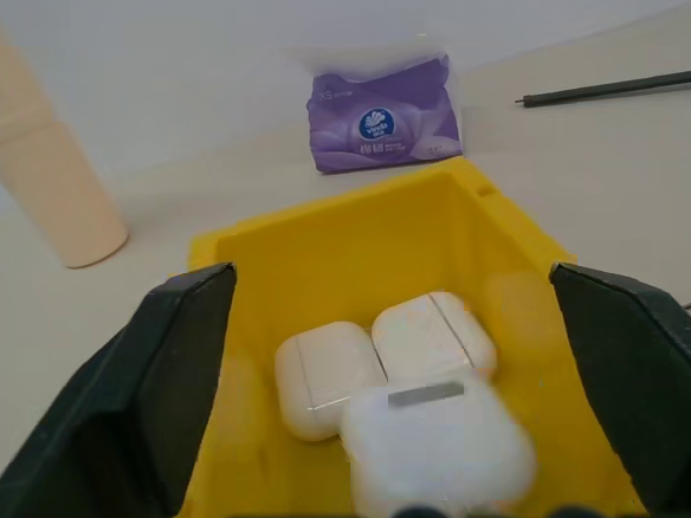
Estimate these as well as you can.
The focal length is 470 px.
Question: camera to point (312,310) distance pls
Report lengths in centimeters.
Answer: 20.2

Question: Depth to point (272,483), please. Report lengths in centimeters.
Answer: 15.2

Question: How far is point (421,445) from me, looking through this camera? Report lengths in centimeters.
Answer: 14.2

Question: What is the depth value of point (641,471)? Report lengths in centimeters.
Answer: 7.1

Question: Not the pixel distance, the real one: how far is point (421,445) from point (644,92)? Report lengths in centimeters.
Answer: 37.8

